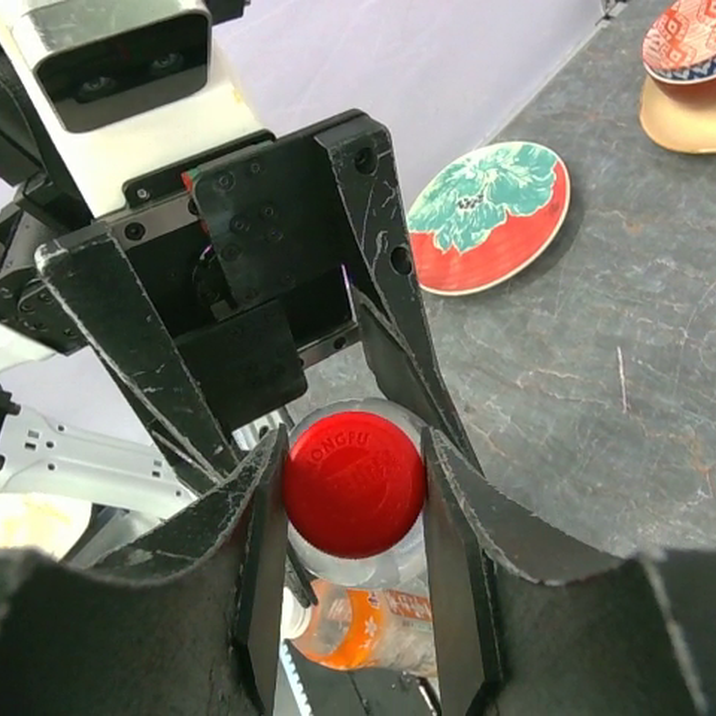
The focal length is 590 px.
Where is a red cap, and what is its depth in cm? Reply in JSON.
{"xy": [354, 481], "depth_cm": 12.4}
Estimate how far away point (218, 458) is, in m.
0.17
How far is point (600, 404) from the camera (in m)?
0.54
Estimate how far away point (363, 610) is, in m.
0.40
